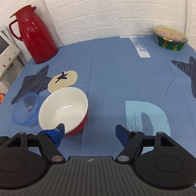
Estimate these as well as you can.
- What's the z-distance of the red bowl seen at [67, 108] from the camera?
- About 0.254 metres.
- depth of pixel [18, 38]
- About 0.373 metres.
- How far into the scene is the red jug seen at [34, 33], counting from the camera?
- About 0.371 metres.
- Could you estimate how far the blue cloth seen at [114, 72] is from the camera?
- About 0.319 metres.
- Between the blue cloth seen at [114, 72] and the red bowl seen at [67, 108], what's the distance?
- About 0.167 metres.
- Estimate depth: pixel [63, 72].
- About 0.371 metres.
